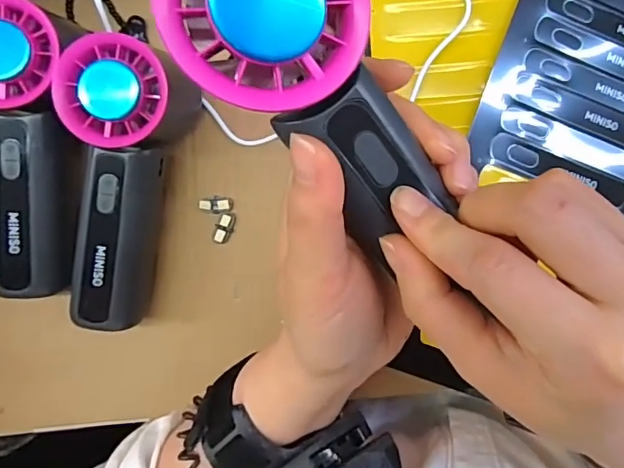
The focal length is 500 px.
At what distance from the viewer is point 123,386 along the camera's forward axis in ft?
1.156

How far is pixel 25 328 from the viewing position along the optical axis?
0.355 meters

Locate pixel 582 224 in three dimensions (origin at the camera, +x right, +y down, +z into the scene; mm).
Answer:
(78, -3, 132)

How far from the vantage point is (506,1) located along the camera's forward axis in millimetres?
274

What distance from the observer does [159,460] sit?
28.9 cm

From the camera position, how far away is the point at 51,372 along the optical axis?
0.356 m

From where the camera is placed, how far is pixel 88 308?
30.9cm

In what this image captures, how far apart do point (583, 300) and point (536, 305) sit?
0.042ft

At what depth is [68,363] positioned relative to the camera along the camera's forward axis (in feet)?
1.166

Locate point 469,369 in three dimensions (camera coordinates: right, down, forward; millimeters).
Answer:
(53, 44, 164)

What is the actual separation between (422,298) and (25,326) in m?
0.281

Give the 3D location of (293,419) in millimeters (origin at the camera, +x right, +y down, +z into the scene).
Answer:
(-3, 77, 233)

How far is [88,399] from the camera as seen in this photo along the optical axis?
35.5 cm

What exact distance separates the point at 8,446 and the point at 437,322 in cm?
33.9

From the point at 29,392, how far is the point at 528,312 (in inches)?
12.61

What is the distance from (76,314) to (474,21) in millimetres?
281

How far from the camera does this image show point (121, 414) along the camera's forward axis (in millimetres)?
355
